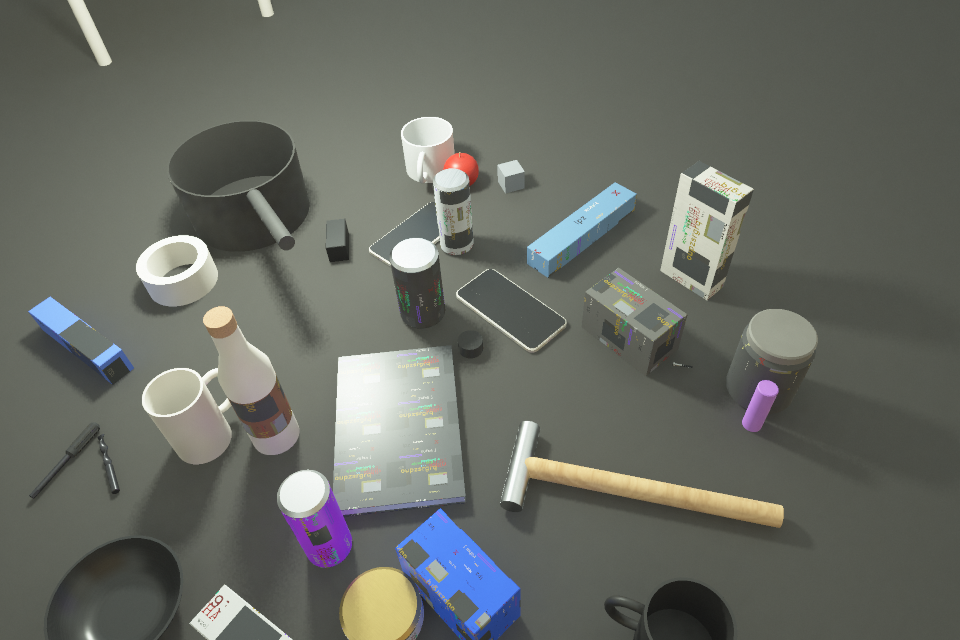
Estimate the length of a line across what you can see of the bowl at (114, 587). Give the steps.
Real size ≈ 13.1 cm
Edges: (56, 587), (182, 587)
Apparent size = 182 − 56 = 126 px
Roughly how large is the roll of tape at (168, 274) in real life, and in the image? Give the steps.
Real size ≈ 10.1 cm
Edges: (145, 287), (209, 254)
Apparent size = √((209 − 145)² + (287 − 254)²) = 72 px
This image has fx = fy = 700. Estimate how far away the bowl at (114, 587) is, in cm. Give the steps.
Distance from the camera = focal length × real size ÷ apparent size = 700 × 13.1 ÷ 126 = 72.8 cm
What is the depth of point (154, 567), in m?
0.787
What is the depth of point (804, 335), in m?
0.828
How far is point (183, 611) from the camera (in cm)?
76.5
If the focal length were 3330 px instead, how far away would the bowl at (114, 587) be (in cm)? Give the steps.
Distance from the camera = focal length × real size ÷ apparent size = 3330 × 13.1 ÷ 126 = 346.2 cm
